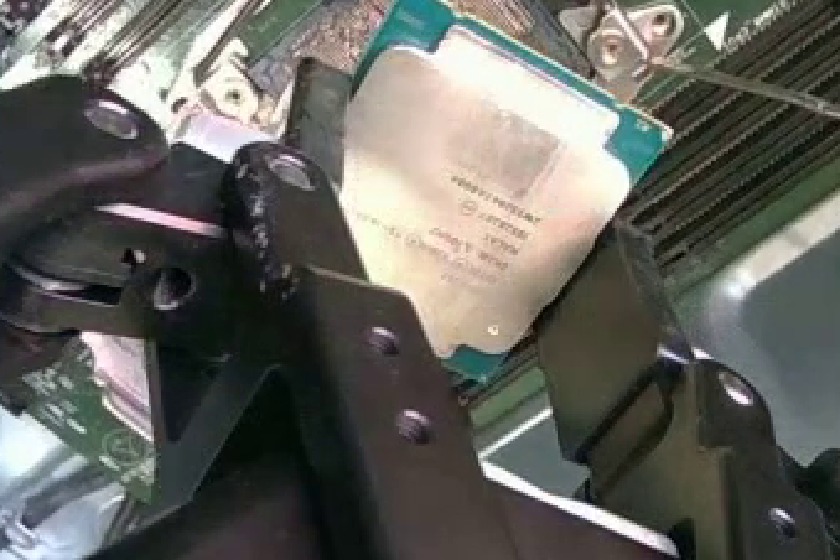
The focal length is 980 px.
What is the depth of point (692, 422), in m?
0.111
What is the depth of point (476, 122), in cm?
13.8
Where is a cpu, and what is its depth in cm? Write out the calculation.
Location: (486, 211)
Edge pixels: (347, 117), (581, 262)
Span in the image = √((581 − 347)² + (262 − 117)²) = 275 px
Real span ≈ 4.2 cm
Depth = focal length × real span / span in the image = 980 × 4.2 / 275 = 15.0 cm
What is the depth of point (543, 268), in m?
0.149
